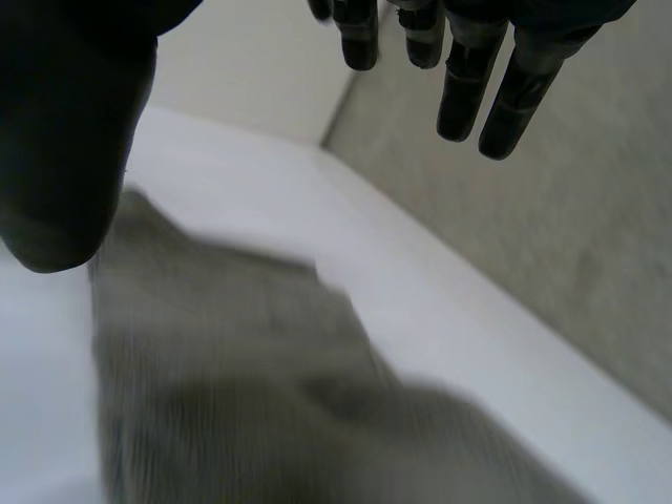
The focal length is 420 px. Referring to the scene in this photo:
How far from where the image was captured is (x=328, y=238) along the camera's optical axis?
521mm

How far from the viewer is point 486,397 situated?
0.383 meters

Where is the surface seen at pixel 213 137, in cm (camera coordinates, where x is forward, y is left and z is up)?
(68.6, 19.7, 18.5)

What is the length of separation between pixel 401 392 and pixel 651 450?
1.066ft

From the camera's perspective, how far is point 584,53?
23.19 inches

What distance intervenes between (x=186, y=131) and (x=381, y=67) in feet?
1.413

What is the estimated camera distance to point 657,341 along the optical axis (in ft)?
1.723

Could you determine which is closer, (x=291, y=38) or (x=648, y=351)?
(x=648, y=351)

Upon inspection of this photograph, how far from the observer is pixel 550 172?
0.619 m

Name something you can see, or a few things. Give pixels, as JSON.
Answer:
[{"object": "towel", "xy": [264, 368]}]

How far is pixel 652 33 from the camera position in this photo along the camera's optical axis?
1.755 feet

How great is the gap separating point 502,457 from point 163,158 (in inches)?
19.45

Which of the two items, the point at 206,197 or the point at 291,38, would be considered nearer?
the point at 206,197

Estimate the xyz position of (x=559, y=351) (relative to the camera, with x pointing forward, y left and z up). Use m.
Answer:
(0.559, -0.308, -0.140)

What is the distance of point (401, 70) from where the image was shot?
816 millimetres

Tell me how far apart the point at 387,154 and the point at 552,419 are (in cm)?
57.0

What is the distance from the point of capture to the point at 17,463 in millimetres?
182

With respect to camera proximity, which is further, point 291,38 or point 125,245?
point 291,38
